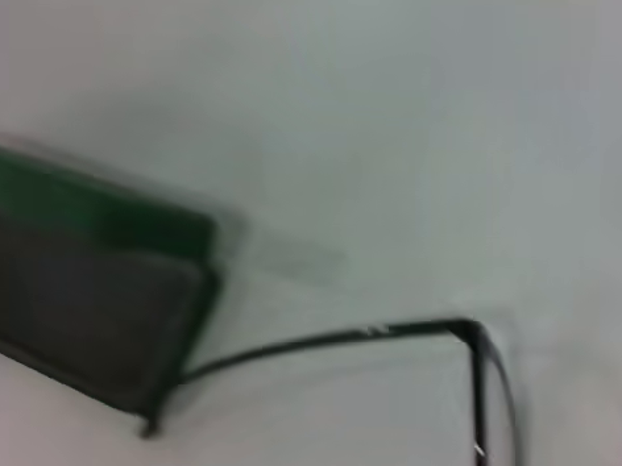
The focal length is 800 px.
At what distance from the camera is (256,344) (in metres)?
0.328

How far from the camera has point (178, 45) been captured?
1.338 ft

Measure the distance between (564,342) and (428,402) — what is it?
54mm

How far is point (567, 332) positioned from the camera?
28.4 cm

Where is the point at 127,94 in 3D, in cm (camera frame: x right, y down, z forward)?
(-9.1, -6.9, 40.7)

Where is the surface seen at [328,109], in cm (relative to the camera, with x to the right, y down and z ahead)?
(0.8, -5.5, 35.9)

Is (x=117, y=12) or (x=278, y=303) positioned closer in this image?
(x=278, y=303)

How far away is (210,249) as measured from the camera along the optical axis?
1.131 feet

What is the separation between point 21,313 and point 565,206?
0.245 m

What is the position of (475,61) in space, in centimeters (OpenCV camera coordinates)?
(7.1, -7.4, 34.1)

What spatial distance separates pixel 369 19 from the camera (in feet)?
1.215

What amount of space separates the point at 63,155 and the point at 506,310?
0.766ft

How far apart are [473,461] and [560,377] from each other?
4.3 cm

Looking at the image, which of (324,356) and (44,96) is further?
(44,96)

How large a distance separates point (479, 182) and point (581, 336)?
0.074 meters

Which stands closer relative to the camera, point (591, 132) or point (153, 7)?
point (591, 132)

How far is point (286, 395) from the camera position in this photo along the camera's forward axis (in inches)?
12.39

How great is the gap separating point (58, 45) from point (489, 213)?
0.258 meters

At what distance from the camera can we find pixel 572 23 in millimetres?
331

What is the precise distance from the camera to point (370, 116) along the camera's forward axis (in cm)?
34.9

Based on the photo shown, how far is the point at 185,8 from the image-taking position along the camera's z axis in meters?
0.416
